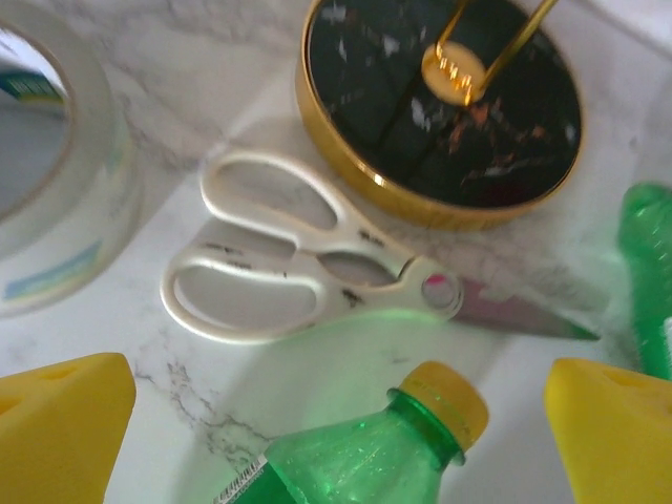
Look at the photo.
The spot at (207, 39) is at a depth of 20.0 cm.
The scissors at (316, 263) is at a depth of 17.0 cm.
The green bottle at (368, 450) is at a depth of 12.0 cm.
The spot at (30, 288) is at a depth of 13.4 cm.
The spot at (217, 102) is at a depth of 19.1 cm.
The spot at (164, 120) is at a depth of 18.2 cm.
